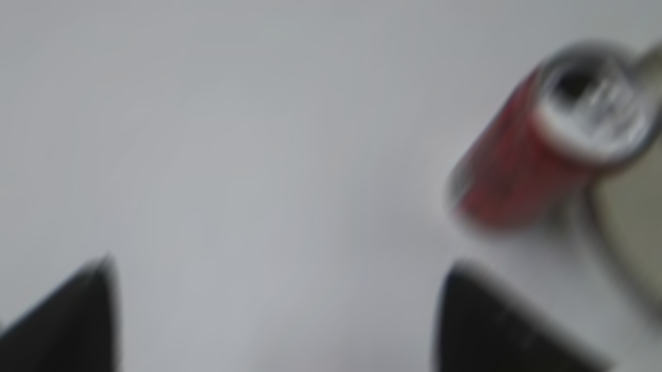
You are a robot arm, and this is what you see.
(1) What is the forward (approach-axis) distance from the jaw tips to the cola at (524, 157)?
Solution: The cola at (524, 157) is 15.2 cm ahead.
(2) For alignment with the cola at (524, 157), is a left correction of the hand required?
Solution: no
